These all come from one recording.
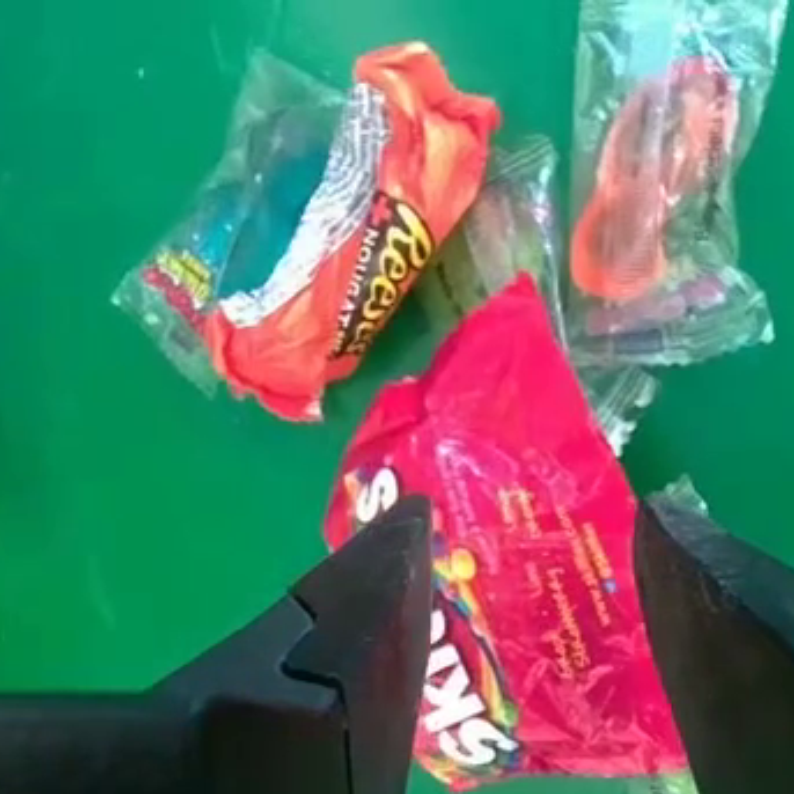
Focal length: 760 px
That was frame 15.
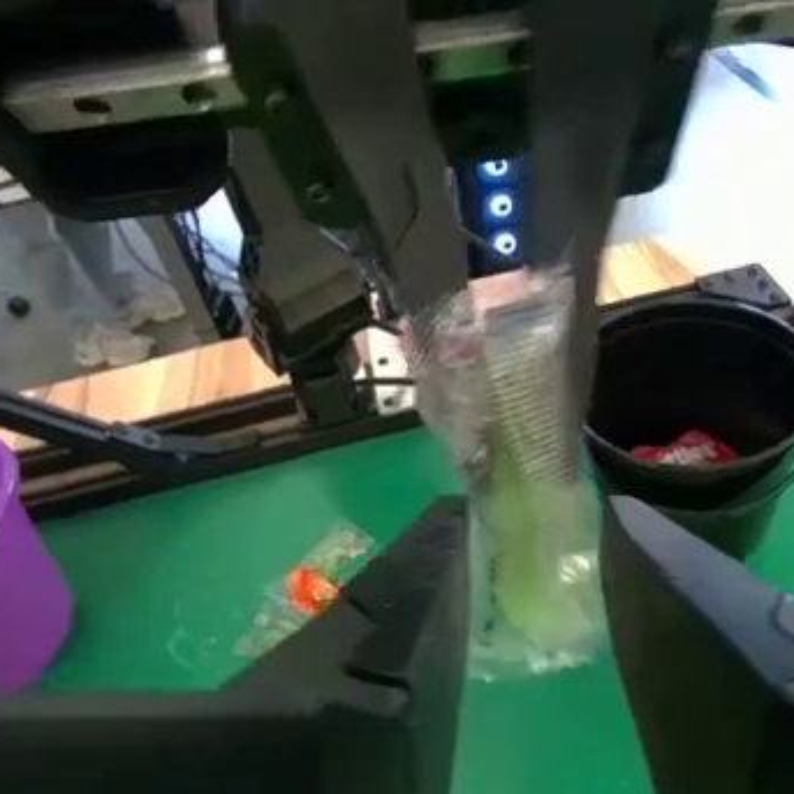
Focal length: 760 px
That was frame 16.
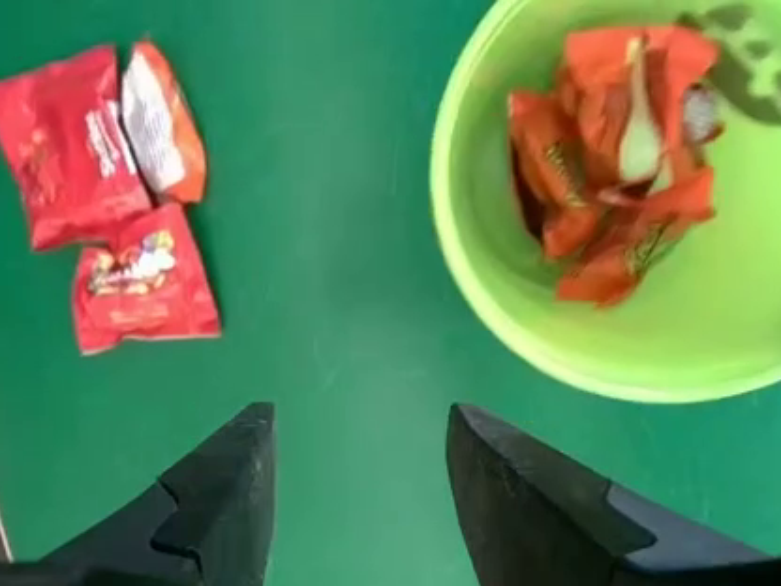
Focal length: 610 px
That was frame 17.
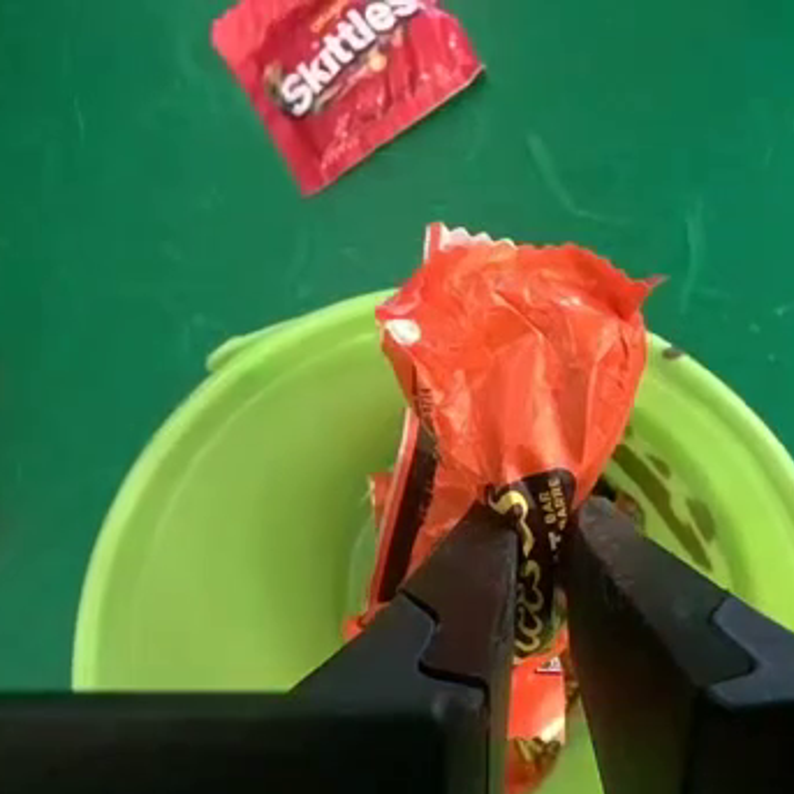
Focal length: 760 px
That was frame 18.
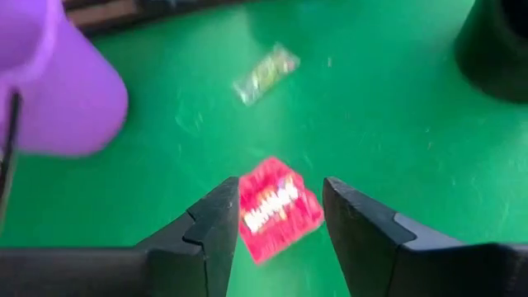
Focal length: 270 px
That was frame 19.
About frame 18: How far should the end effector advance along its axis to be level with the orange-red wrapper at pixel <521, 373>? 6 millimeters
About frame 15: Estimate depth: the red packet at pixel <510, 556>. 135 millimeters
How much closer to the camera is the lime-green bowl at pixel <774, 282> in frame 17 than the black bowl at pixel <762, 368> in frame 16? 263 millimeters
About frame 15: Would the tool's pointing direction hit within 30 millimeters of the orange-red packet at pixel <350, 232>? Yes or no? No
